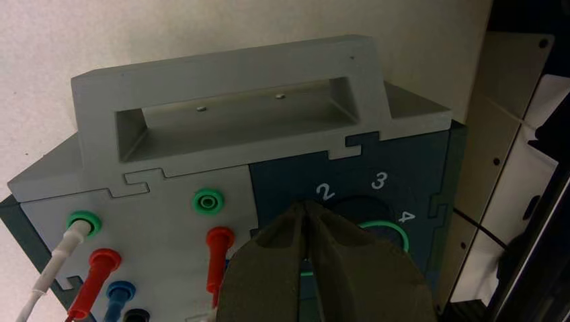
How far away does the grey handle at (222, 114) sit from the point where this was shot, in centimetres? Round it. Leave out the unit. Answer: 17
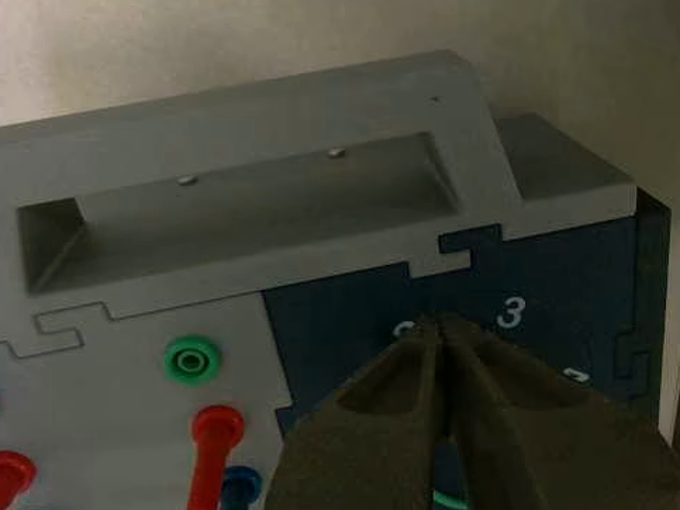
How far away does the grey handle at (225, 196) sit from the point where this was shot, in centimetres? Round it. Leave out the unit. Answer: 19
